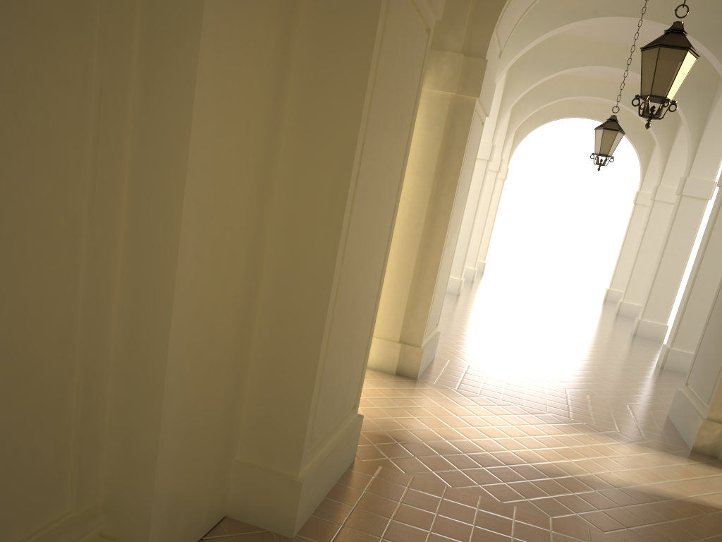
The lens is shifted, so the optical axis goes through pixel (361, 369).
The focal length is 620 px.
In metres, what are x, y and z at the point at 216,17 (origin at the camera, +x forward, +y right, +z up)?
(2.66, -0.63, 1.52)

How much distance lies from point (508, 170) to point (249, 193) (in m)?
21.6

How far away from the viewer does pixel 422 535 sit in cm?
451

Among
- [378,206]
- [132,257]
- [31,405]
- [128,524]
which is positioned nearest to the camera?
[31,405]

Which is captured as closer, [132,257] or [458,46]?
[132,257]

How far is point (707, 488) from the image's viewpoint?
21.3 ft

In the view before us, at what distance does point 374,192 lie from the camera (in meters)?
4.11

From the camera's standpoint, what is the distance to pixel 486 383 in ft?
28.9

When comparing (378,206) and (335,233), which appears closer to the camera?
(335,233)

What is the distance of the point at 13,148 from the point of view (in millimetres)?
2250

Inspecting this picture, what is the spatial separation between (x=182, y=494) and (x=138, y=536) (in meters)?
0.34

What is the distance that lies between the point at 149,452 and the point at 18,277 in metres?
1.10

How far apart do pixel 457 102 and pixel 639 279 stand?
45.5 ft

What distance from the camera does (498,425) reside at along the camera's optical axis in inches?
282

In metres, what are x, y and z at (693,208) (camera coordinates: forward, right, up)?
(14.98, 8.06, 3.90)

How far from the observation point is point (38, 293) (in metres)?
2.55

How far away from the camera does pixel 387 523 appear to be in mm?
4576

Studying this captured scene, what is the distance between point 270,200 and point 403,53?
4.35 feet

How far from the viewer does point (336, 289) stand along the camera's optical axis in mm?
3883

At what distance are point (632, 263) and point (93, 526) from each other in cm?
1938

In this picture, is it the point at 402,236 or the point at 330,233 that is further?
the point at 402,236

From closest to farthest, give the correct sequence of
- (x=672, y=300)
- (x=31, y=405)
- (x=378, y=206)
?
(x=31, y=405) < (x=378, y=206) < (x=672, y=300)

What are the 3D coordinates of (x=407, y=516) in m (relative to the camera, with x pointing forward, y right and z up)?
(4.73, 0.36, -1.12)
